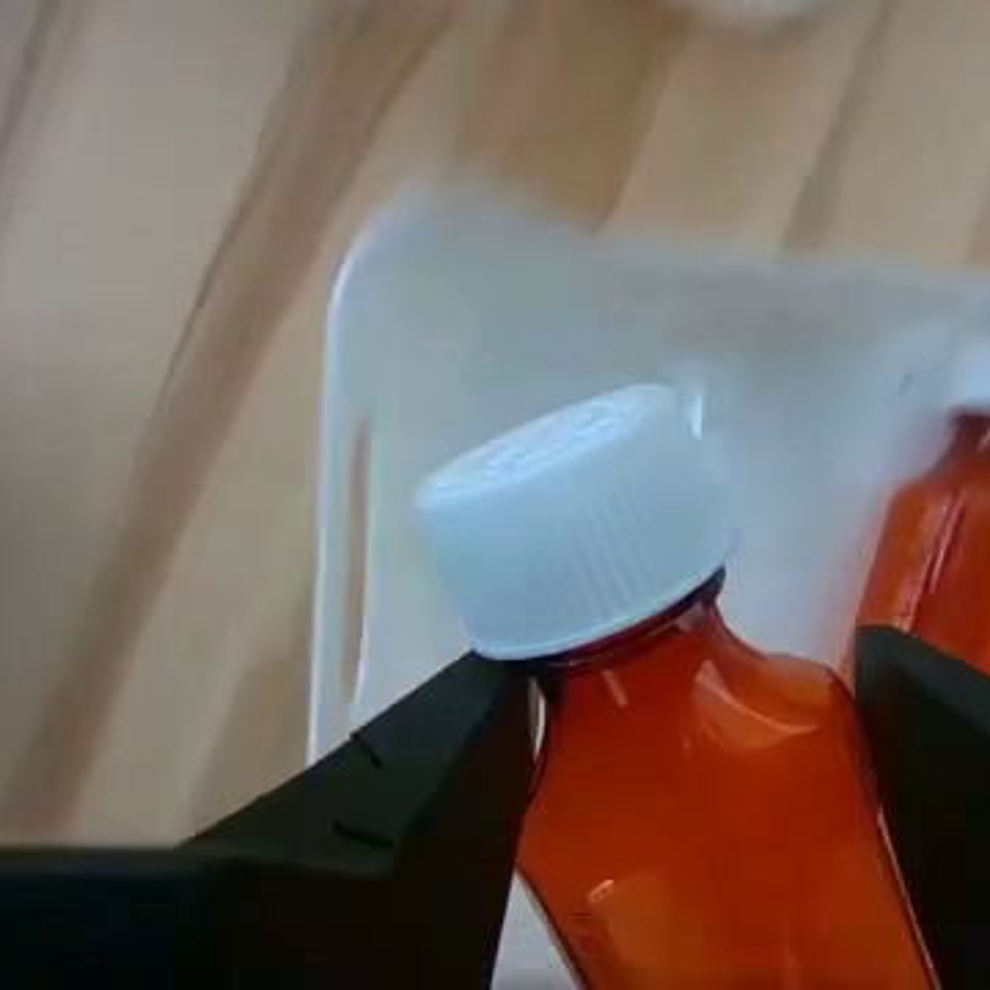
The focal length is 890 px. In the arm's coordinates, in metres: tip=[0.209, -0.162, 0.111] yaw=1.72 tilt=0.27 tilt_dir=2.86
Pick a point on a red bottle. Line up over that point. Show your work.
Red bottle: at (702, 785)
Where the gripper would land: (703, 658)
Offset right in the picture ≈ -0.004 m
Offset up in the picture ≈ -0.007 m
Picture right, in the arm's axes = (cos(yaw), sin(yaw)) = (cos(1.72), sin(1.72)) = (-0.149, 0.989)
Picture up, in the arm's axes = (-sin(yaw), cos(yaw)) = (-0.989, -0.149)
Move = offset right * picture right + offset up * picture up = -0.004 * (-0.149, 0.989) + (-0.007) * (-0.989, -0.149) = (0.008, -0.003) m
New position = tip + move = (0.209, -0.162) + (0.008, -0.003) = (0.217, -0.165) m
Distance to move = sqrt(0.008^2 + (-0.003)^2) = 0.009 m
Lined up before the move (within 0.02 m)? 0.009 < 0.02, so yes
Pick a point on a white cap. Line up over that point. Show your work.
White cap: at (573, 521)
Where the gripper would land: (703, 658)
Offset right in the picture ≈ -0.017 m
Offset up in the picture ≈ 0.019 m
Picture right, in the arm's axes = (cos(yaw), sin(yaw)) = (cos(1.72), sin(1.72)) = (-0.149, 0.989)
Picture up, in the arm's axes = (-sin(yaw), cos(yaw)) = (-0.989, -0.149)
Move = offset right * picture right + offset up * picture up = -0.017 * (-0.149, 0.989) + 0.019 * (-0.989, -0.149) = (-0.016, -0.020) m
New position = tip + move = (0.209, -0.162) + (-0.016, -0.020) = (0.193, -0.182) m
Distance to move = sqrt((-0.016)^2 + (-0.020)^2) = 0.026 m
Lined up before the move (within 0.02 m)? 0.026 >= 0.02, so no
